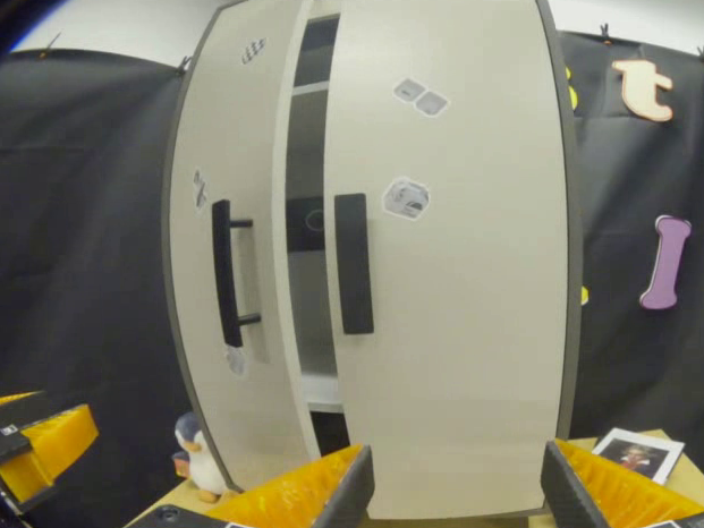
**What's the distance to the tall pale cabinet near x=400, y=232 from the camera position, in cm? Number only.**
35.1

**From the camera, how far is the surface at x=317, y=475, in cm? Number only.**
11.3

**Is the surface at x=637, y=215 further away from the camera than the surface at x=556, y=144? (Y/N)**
Y.

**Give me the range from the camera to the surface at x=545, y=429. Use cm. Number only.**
33.7

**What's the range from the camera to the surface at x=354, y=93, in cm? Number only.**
35.1

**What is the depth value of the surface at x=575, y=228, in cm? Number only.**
32.0

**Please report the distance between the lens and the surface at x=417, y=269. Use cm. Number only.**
35.1

